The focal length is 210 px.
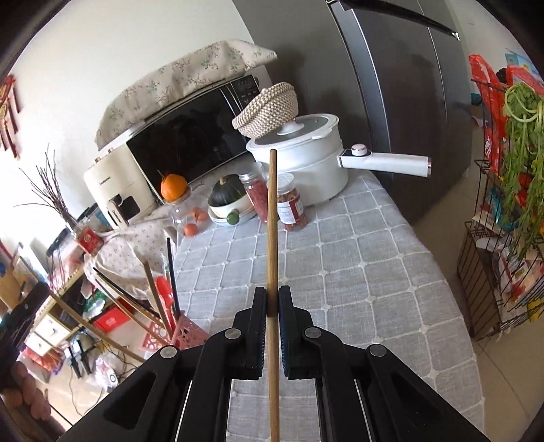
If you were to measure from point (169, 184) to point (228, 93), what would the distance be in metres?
0.322

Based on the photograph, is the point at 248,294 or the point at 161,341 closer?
the point at 161,341

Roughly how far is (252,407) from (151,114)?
2.344 feet

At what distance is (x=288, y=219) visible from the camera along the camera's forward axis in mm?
441

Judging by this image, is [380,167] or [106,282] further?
[380,167]

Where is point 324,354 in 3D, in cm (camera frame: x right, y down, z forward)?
(1.8, 4.1, 6.4)

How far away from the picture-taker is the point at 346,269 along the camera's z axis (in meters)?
0.344

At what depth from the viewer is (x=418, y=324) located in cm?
22.4

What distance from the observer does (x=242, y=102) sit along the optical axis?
53.5 cm

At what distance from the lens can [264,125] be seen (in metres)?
0.407

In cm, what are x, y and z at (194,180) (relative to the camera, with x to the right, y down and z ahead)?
(-25.4, -18.8, 62.4)

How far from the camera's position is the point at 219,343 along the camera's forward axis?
7.1 cm

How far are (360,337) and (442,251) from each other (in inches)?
22.43

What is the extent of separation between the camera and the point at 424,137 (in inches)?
18.95

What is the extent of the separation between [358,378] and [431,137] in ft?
2.530

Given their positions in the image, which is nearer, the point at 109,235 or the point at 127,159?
the point at 127,159

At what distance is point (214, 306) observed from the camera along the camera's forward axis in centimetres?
38.9

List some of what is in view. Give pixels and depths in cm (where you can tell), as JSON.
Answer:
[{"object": "wire rack", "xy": [503, 245]}, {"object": "red spoon", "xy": [165, 289], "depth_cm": 24.7}, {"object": "pink utensil basket", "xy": [185, 335], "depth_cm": 26.7}, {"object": "squash", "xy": [226, 201], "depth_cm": 52.7}, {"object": "white pot", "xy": [306, 160], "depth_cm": 40.6}]
